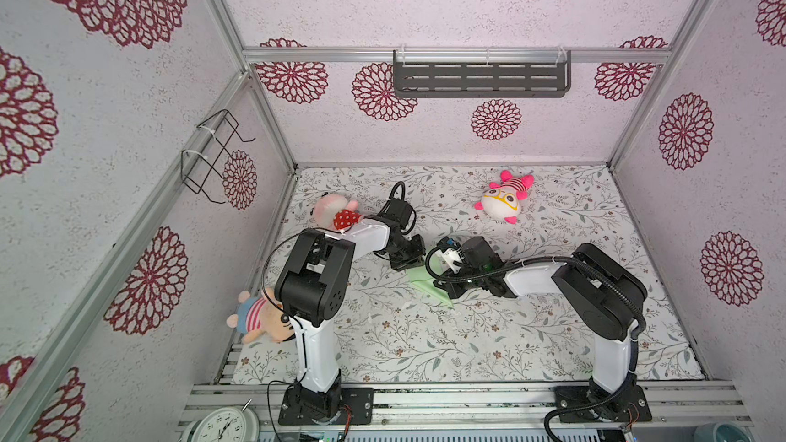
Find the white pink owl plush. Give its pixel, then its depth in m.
(502, 202), 1.028 m
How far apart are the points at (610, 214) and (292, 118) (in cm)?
108.4
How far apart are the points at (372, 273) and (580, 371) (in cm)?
58.1
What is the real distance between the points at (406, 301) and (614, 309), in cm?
54.7
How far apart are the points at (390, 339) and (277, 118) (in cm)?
78.5
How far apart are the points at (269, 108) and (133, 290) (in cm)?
63.2
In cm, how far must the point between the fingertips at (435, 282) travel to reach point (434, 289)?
2.2
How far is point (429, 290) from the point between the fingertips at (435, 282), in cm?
2.9
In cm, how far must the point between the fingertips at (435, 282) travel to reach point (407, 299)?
8.7
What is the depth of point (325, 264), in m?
0.579
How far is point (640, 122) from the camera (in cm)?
111.4
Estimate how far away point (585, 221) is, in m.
1.084
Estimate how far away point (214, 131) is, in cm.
79.5
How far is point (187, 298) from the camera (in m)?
0.769
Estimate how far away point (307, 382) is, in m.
0.630
